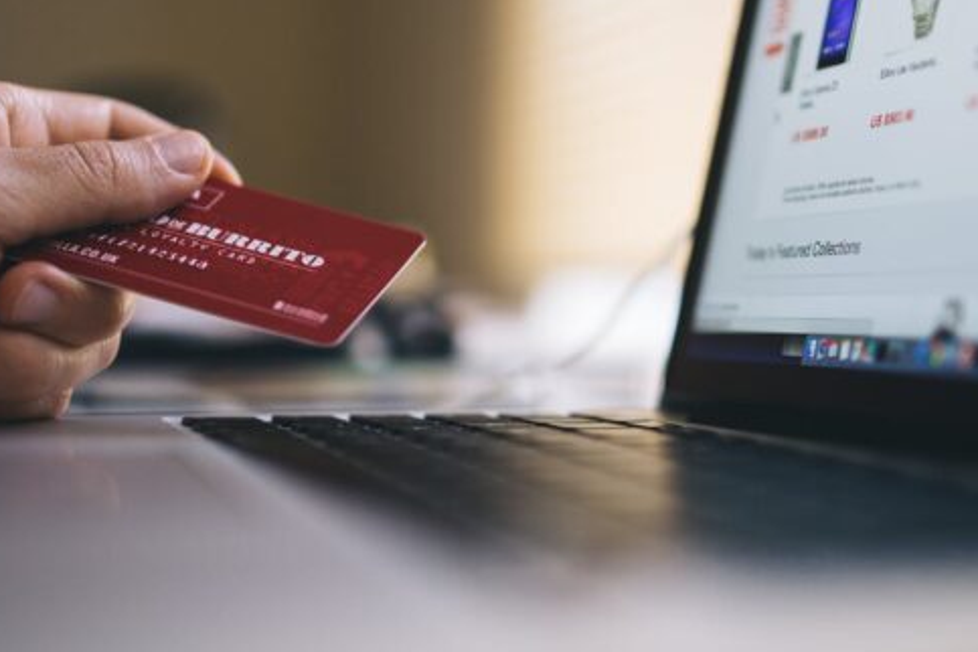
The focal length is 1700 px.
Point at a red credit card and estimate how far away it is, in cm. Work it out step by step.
Location: (248, 262)
Edges: (17, 254), (401, 270)
Size in the image = √((401 - 17)² + (270 - 254)²) = 384 px
True size ≈ 7.3 cm
Distance = focal length × true size / size in the image = 1700 × 7.3 / 384 = 32.3 cm
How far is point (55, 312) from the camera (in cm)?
32.1
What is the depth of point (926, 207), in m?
0.28
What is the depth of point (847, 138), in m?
0.31
